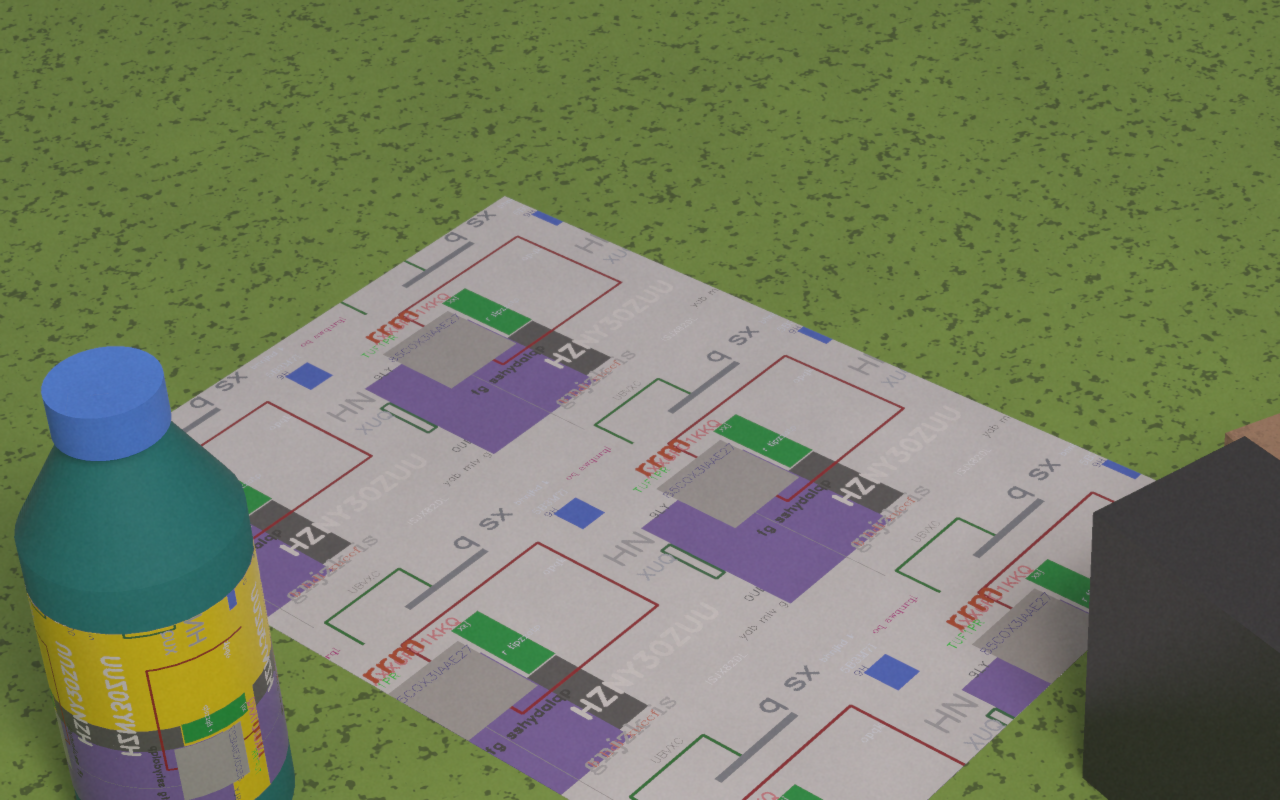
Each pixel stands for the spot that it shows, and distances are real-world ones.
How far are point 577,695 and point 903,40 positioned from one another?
0.38m

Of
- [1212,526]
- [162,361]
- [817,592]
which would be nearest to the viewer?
[1212,526]

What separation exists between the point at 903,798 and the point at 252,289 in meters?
0.33

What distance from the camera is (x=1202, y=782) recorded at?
746 millimetres

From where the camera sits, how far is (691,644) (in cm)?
85.0

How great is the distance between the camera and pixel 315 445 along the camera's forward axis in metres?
0.94

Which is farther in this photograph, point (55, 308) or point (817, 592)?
point (55, 308)

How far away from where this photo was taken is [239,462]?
93.1 cm

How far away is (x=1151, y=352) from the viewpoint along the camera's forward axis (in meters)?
0.95

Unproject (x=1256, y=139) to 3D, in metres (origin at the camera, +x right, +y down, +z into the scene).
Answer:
(0.217, -0.092, 1.047)

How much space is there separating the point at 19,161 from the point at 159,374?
14.93 inches

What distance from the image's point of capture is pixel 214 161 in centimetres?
107.7

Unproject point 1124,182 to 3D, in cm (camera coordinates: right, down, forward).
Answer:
(16.8, -7.5, 103.0)

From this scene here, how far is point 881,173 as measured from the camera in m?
1.04

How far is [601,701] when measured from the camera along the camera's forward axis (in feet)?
2.73

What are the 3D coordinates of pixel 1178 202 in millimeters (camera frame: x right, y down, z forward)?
(185, -68, 1018)

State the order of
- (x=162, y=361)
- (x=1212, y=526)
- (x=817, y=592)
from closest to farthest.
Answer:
(x=1212, y=526) → (x=817, y=592) → (x=162, y=361)

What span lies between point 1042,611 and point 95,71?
1.537 ft

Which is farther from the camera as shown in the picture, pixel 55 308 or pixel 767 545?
pixel 55 308

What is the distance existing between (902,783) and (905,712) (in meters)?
0.03

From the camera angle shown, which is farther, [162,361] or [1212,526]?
[162,361]

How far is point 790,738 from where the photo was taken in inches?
32.13

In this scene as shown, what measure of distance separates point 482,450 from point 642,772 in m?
0.16
